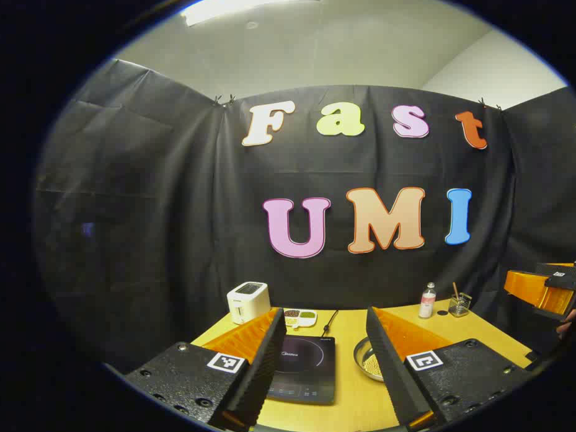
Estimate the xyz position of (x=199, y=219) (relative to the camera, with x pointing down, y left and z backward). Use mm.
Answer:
(14, 438, -915)

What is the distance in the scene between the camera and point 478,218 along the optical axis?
614 mm

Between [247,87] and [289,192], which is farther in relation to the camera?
[247,87]

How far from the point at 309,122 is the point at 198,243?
842 mm

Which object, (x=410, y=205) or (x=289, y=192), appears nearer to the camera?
(x=410, y=205)

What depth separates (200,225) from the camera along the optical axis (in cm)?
91.3

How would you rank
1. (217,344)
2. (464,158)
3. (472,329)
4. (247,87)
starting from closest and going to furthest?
(217,344) → (472,329) → (464,158) → (247,87)

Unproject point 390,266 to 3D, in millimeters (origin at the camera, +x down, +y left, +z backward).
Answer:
(254, -441, -752)

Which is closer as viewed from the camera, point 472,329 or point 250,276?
point 472,329

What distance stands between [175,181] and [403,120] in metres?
1.12

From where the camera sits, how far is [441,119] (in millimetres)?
657

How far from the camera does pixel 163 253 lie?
0.75 meters

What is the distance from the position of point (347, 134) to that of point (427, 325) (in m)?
1.00

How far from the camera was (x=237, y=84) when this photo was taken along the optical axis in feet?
3.53

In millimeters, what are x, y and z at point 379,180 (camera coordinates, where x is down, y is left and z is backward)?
(-178, -379, -762)

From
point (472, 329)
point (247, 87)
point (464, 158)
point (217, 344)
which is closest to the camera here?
point (217, 344)

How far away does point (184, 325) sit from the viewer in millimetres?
734

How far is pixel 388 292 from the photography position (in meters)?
0.75

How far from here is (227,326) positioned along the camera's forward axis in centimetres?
66.5

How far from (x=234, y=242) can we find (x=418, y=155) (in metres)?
0.97

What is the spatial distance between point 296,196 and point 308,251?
0.924 feet

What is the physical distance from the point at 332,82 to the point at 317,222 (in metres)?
0.95

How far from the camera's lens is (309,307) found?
850 millimetres
